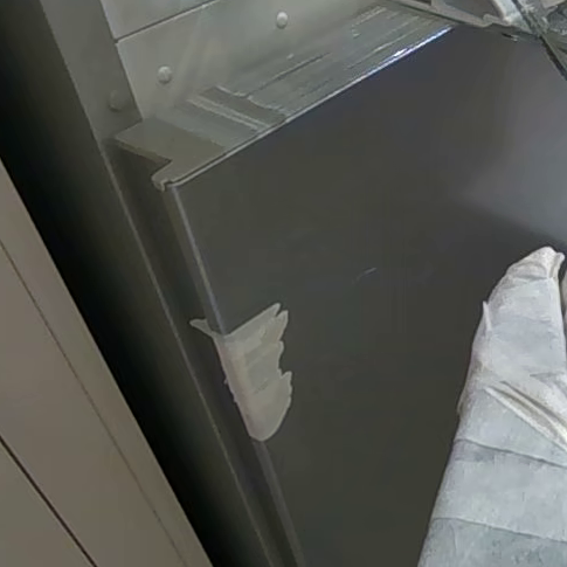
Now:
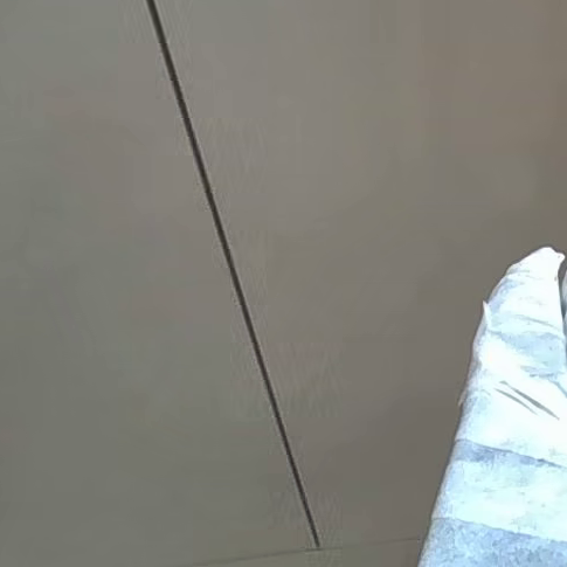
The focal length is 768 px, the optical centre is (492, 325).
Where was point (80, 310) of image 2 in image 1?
out of view
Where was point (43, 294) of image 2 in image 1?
out of view
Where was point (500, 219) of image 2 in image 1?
hidden
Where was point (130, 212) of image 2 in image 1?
out of view
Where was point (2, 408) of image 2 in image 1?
out of view
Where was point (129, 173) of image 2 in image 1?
out of view
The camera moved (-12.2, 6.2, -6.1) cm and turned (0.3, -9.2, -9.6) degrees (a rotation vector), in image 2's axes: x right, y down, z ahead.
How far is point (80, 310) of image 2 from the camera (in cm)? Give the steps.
In image 1: out of view, so can't triangulate
Depth ≈ 61.8 cm
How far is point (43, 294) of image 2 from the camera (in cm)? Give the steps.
In image 1: out of view, so can't triangulate
Depth ≈ 60.0 cm
